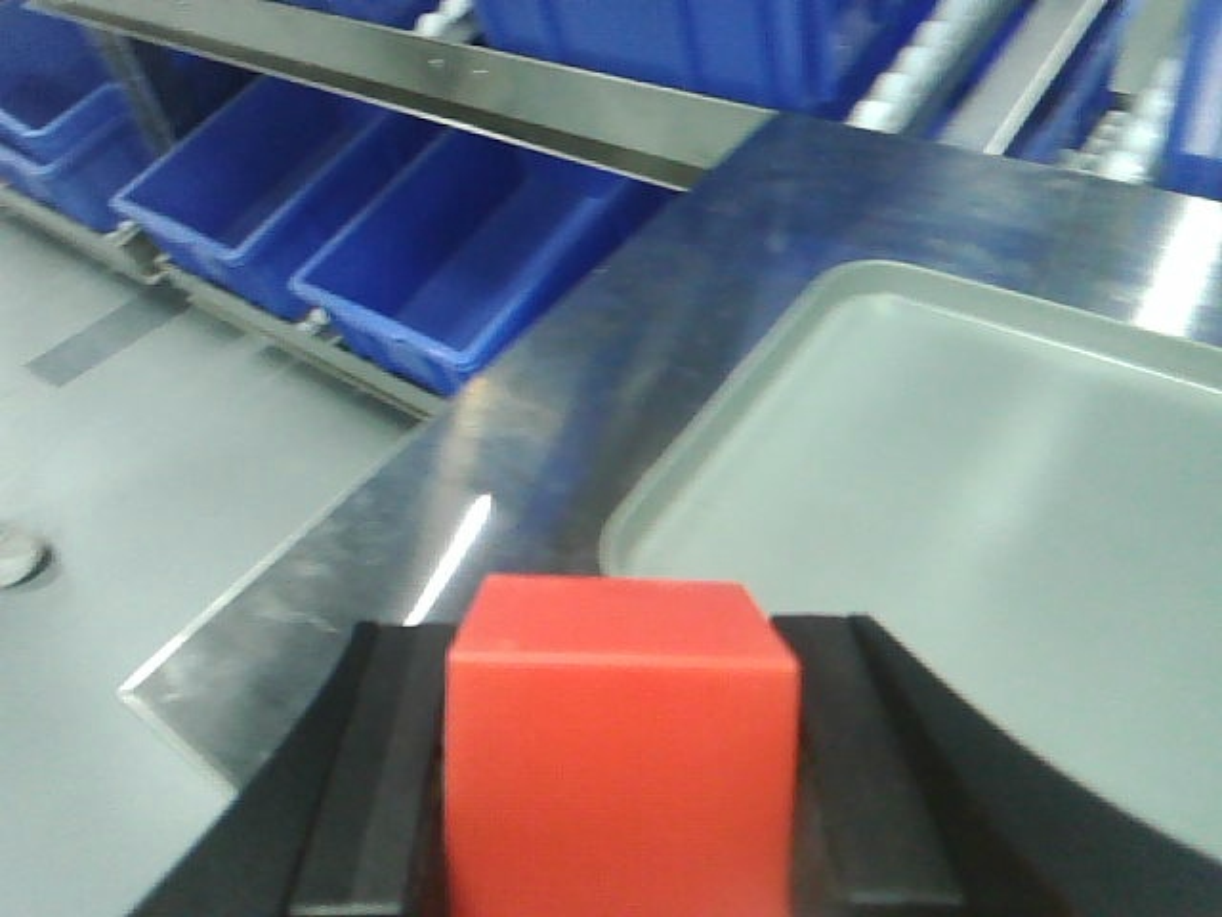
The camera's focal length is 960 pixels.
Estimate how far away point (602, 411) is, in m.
0.453
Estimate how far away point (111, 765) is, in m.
1.233
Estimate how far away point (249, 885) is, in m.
0.072
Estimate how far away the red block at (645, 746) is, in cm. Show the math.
Real size ≈ 3.3 cm
Endpoints: (443, 746), (799, 746)
Apparent size = 799 − 443 = 356 px
Depth = focal length × real size ÷ apparent size = 960 × 3.3 ÷ 356 = 8.9 cm
